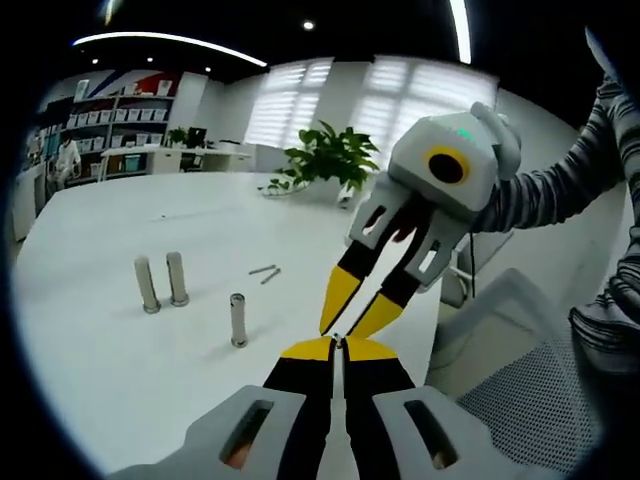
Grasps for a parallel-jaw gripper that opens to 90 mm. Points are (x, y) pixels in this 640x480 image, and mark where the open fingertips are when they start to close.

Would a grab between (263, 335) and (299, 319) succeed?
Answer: No

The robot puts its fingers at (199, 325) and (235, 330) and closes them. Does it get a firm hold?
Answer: No

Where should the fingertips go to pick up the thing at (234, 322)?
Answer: [[220, 319], [255, 321]]

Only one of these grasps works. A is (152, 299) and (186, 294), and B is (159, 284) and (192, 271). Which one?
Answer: B

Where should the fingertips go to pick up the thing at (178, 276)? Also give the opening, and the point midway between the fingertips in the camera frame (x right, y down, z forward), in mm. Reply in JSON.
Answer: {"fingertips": [[161, 280], [192, 276]], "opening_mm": 42, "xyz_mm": [-185, 40, 196]}

